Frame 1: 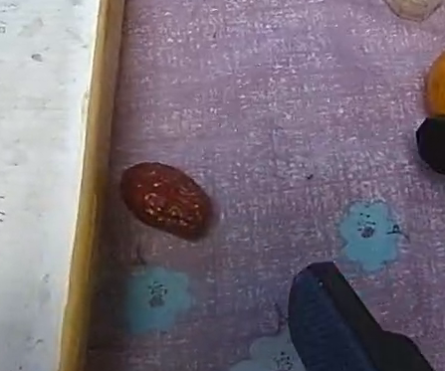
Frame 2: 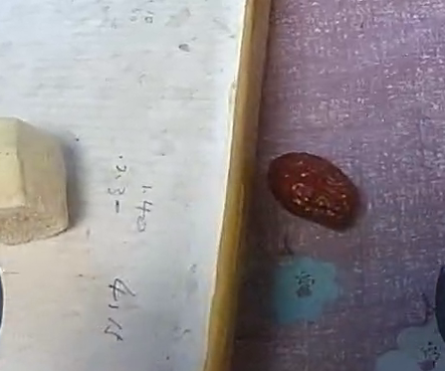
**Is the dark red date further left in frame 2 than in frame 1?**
no

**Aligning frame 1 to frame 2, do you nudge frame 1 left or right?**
right

